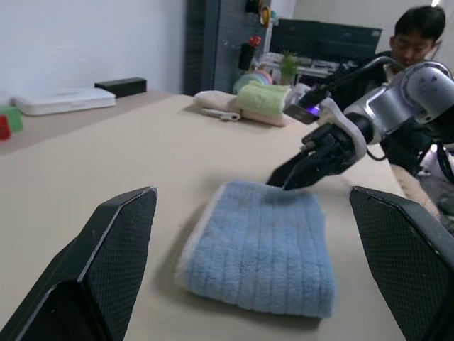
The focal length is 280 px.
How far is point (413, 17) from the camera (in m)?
1.019
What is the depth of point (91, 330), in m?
0.061
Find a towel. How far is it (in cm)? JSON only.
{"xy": [254, 255], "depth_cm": 23.1}
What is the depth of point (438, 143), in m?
0.360
